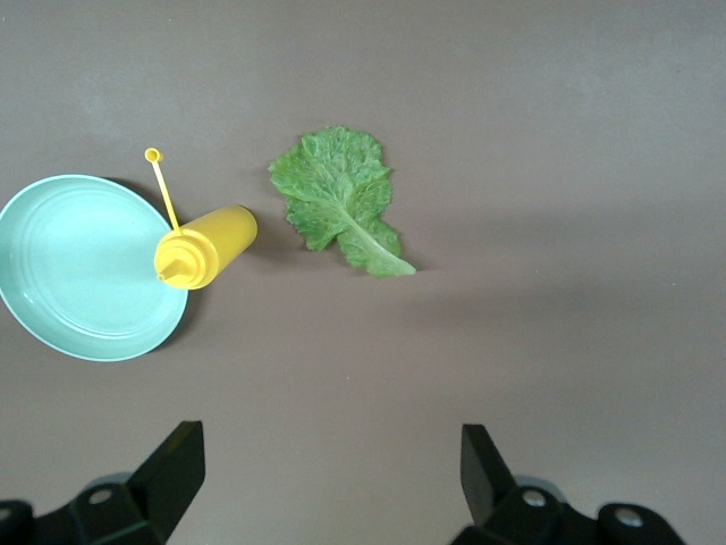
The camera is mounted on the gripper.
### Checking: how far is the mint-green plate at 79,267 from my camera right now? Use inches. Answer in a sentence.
In this image, the depth of the mint-green plate at 79,267 is roughly 18.3 in.

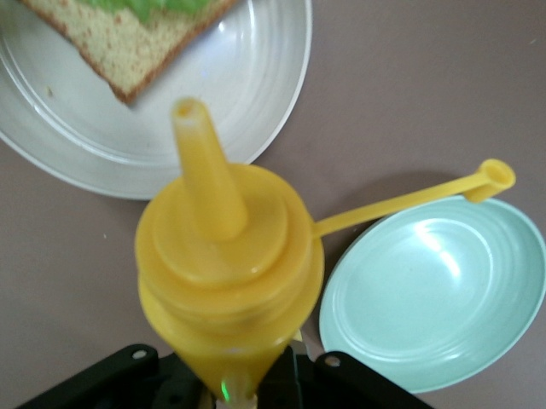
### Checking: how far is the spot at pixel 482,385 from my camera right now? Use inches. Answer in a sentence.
In this image, the depth of the spot at pixel 482,385 is roughly 14.2 in.

